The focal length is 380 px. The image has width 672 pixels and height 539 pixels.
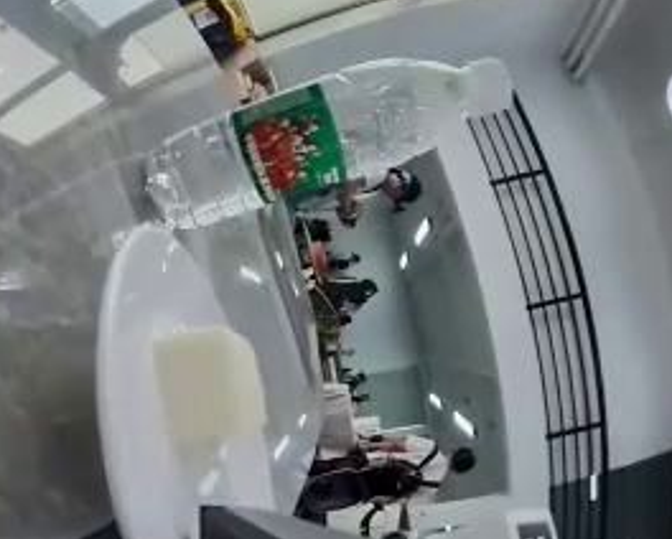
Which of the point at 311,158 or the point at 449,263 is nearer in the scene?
the point at 311,158

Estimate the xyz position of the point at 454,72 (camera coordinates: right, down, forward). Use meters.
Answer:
(0.076, -0.117, 0.237)

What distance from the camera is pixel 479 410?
4601 mm

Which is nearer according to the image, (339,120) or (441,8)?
(339,120)

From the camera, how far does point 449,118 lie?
240mm

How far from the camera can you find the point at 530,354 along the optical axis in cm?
431.1

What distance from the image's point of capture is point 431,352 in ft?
17.785

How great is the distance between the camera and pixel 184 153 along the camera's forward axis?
0.737 ft

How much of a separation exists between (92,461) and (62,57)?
0.208 metres

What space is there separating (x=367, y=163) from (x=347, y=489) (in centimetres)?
292.0

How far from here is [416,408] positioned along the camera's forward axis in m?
5.206

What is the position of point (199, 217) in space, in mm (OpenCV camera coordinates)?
(-86, -36, 242)

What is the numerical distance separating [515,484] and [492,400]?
95.6 centimetres

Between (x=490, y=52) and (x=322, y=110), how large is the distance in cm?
547.2

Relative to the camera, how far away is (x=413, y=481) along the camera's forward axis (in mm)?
2483

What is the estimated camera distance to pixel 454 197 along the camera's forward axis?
459.1cm

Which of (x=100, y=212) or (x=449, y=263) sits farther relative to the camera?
(x=449, y=263)

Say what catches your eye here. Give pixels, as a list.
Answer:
- food [202,385]
